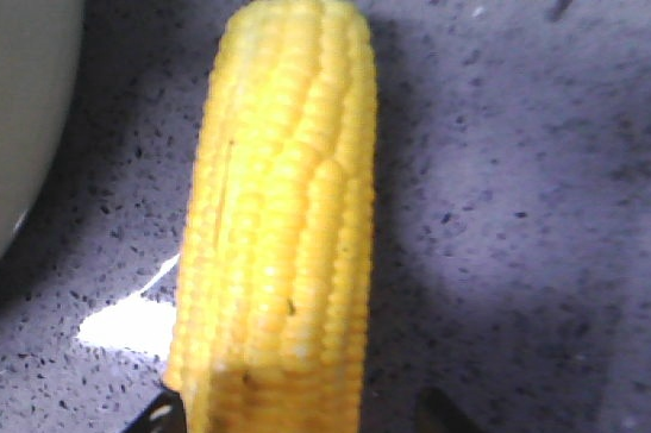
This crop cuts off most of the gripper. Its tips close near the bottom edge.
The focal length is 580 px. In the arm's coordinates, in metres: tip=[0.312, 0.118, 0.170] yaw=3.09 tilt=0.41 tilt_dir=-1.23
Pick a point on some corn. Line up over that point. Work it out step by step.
Corn: pixel (268, 351)
Where the gripper would land: (310, 421)
Gap right in the image ≈ -0.008 m
Gap up in the image ≈ 0.016 m
Image right, in the arm's axes = (cos(yaw), sin(yaw)) = (cos(3.09), sin(3.09)) = (-0.999, 0.052)
Image up, in the arm's axes = (-sin(yaw), cos(yaw)) = (-0.052, -0.999)
Move = gap right · image right + gap up · image up = -0.008 · (-0.999, 0.052) + 0.016 · (-0.052, -0.999) = (0.007, -0.016) m
New position = tip + move = (0.312, 0.118) + (0.007, -0.016) = (0.319, 0.102) m
Distance to move = √(0.007² + (-0.016)²) = 0.017 m
Lined up before moving (within 0.02 m)? 0.017 < 0.02, so yes
